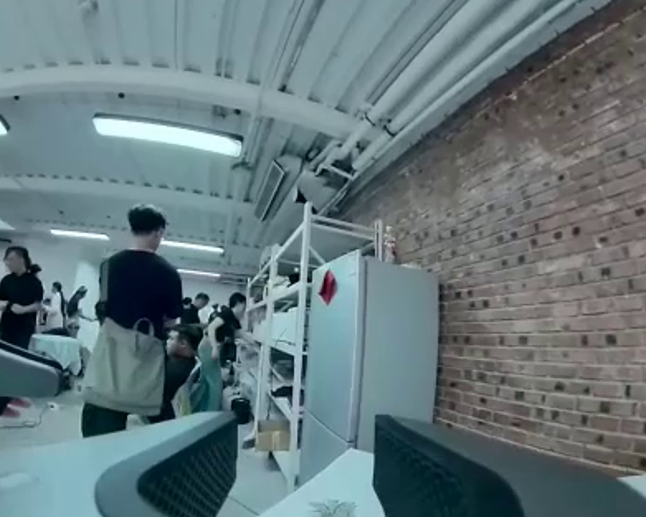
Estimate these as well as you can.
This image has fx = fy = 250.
Query: Camera-to-surface at (x=316, y=111) range (millimetres)? A rough figure will do.
Result: 1747
Query: Between the surface at (x=359, y=408) and the surface at (x=273, y=379), which is further from where the shot was taken?
Result: surface at (x=273, y=379)
Query: Give the depth of the surface at (x=346, y=512) relative to the camera. Measure in millimetres. A rough figure will do.
Result: 298
Query: Which one is closer up, the surface at (x=403, y=126) or the surface at (x=149, y=284)?
Result: surface at (x=149, y=284)
Query: What depth does the camera see the surface at (x=118, y=379) at (millimetres)? A rough figure will do.
Result: 820
Query: Tell me the distance between the surface at (x=118, y=379) and the surface at (x=149, y=284). Measure in millimetres. A rough figure will do.
Result: 470
Query: Estimate the true distance between the surface at (x=346, y=512) and the surface at (x=359, y=408). Measure in millimetres. A rough figure will do.
Result: 632
